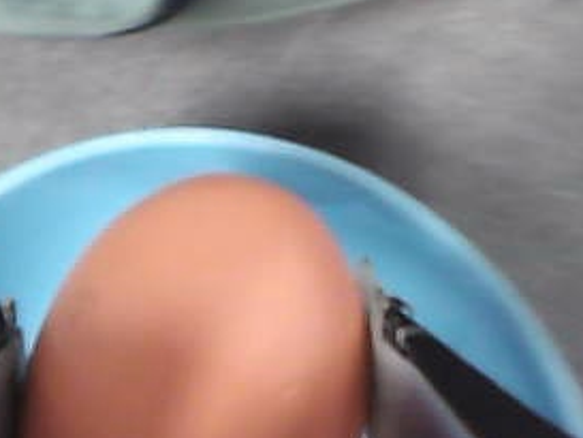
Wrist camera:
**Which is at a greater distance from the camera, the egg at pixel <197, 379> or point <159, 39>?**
Point <159, 39>.

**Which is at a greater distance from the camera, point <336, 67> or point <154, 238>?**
Point <336, 67>.

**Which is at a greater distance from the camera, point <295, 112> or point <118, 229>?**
Point <295, 112>.

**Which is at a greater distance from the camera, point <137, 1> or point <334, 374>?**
Point <137, 1>.

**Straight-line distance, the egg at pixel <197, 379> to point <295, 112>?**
10.8cm.

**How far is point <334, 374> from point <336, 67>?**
10.5cm.

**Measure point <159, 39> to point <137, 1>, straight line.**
7.4cm.

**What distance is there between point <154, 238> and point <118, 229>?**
0.7cm.

